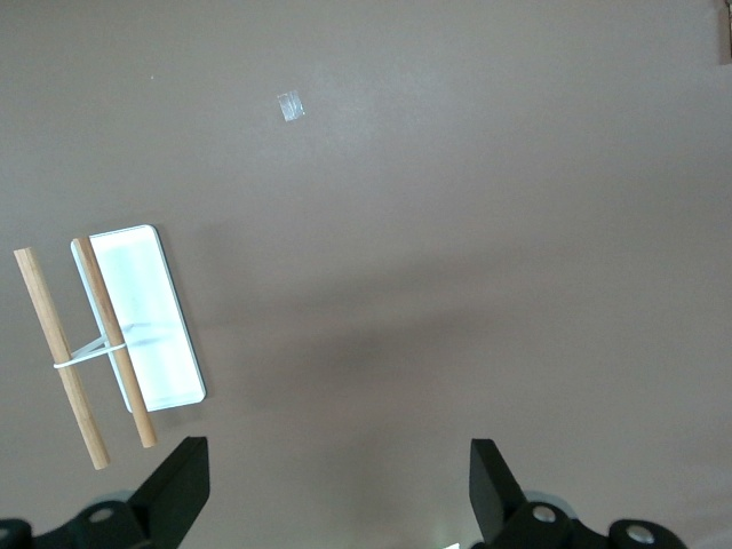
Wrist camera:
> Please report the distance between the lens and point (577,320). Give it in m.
0.579 metres
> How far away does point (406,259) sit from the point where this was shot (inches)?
22.1 inches
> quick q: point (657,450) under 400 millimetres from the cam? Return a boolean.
false
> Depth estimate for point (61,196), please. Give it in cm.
54.1 centimetres
